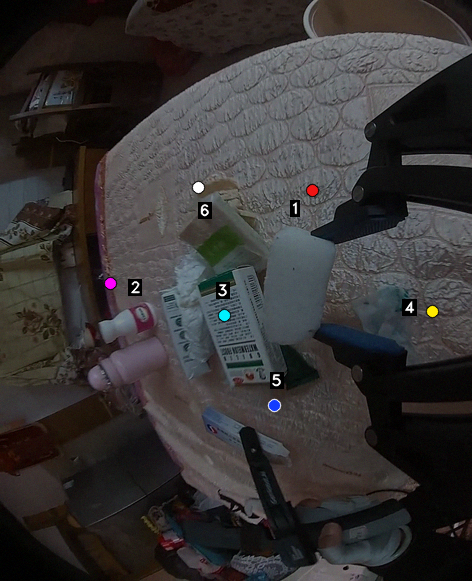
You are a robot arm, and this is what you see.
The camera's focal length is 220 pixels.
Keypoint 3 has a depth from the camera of 7 in.
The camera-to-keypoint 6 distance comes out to 9 in.
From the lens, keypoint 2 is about 21 in away.
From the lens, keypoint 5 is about 10 in away.
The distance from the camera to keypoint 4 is 5 in.
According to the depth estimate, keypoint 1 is 6 in from the camera.
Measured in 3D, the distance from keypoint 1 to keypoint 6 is 6 in.
